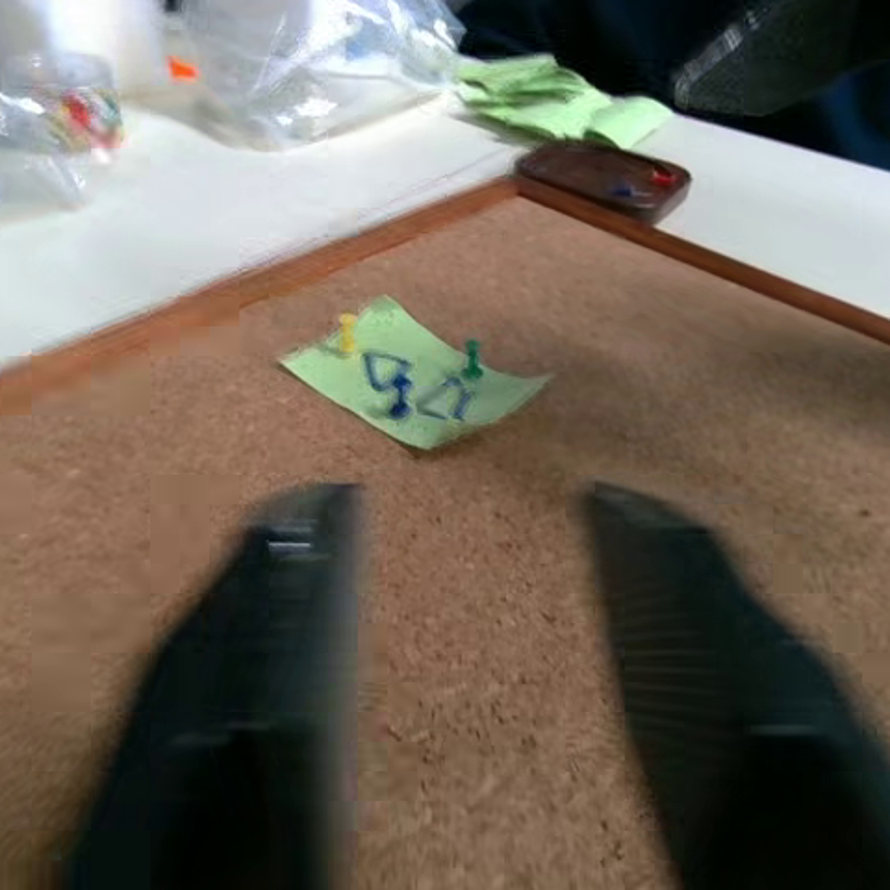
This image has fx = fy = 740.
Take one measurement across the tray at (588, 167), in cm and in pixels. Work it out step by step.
Real span: about 9.1 cm
Opposite edges: (538, 147), (679, 203)
Apparent span = sqrt((679 - 538)^2 + (203 - 147)^2) = 152 px
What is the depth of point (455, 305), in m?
0.288
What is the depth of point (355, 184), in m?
0.401
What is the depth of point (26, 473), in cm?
20.0
